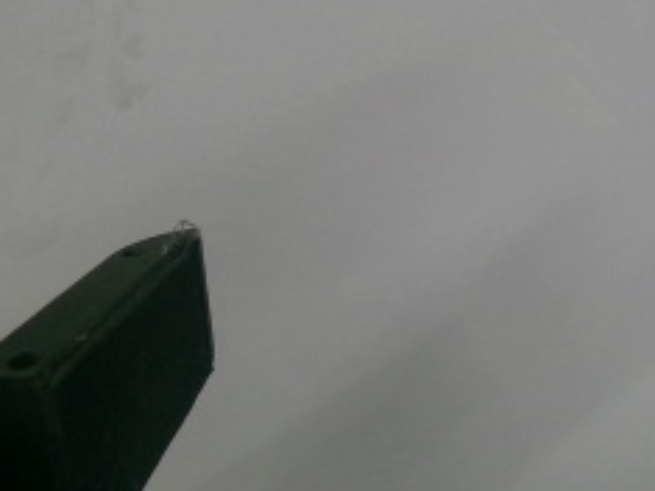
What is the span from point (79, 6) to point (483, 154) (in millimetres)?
162

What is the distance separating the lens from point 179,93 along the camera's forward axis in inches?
8.14

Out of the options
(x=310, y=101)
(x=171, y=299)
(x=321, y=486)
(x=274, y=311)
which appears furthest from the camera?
(x=310, y=101)

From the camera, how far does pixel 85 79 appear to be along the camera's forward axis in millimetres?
217

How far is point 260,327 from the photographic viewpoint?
6.45 inches

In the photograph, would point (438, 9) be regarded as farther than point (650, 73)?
Yes

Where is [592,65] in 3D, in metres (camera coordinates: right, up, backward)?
(0.086, 0.059, -0.185)

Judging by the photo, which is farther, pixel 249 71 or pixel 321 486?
pixel 249 71

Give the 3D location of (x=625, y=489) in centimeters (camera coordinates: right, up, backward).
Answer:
(6.7, -5.5, -12.9)

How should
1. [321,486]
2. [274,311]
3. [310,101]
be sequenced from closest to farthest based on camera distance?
[321,486] < [274,311] < [310,101]

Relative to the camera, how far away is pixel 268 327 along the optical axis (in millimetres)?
163

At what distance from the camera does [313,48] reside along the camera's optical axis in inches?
8.16

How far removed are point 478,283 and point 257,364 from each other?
0.199ft

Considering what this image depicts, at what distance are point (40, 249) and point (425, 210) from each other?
11.1 cm

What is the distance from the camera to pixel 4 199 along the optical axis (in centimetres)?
19.7

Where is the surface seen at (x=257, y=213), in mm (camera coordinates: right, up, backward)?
(-19, 9, -180)

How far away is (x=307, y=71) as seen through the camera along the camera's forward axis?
0.667ft

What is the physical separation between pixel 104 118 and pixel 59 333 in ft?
0.498

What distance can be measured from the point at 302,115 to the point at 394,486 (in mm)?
113

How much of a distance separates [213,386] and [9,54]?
0.149 m

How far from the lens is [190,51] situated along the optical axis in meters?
0.215

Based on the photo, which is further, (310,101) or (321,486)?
(310,101)

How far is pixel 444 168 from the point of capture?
17.7 centimetres
